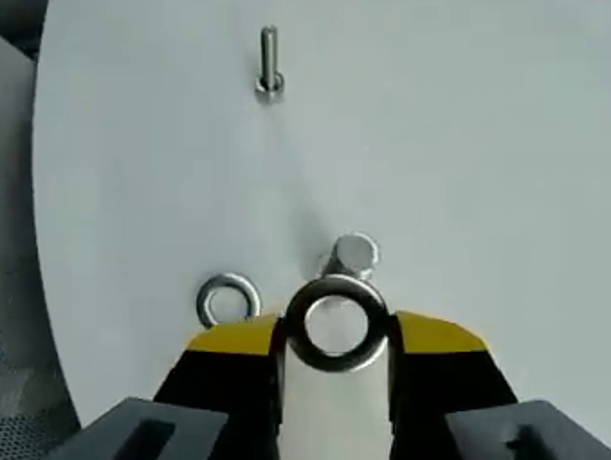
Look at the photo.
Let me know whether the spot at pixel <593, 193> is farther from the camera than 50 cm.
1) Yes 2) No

2

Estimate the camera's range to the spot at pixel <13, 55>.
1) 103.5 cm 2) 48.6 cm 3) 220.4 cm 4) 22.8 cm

4

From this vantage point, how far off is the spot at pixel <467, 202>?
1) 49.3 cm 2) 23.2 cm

2

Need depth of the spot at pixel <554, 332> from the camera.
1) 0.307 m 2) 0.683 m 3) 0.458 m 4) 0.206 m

4

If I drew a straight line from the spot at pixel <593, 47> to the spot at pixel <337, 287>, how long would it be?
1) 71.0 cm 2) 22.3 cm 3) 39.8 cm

3

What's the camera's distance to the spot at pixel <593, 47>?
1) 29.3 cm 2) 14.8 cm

1

